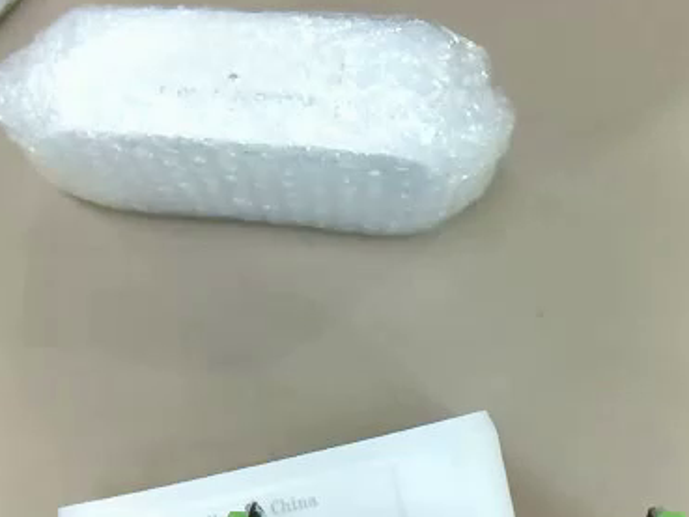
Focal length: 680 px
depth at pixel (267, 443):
24.7 centimeters
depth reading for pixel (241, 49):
20.6 centimeters
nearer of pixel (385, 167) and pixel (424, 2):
Pixel (385, 167)
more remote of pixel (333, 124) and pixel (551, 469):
Pixel (551, 469)
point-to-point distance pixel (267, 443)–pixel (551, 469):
10.9 centimeters
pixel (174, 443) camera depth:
24.7 centimeters
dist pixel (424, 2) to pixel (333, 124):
13.4 centimeters
